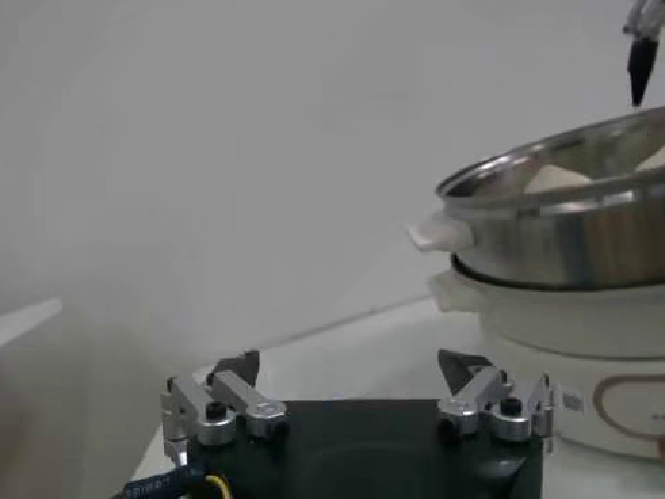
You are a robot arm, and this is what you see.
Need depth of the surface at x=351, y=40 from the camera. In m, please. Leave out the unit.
0.668
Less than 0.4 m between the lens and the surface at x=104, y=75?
no
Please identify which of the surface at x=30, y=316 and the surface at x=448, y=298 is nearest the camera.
surface at x=448, y=298
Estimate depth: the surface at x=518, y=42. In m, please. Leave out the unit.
0.679
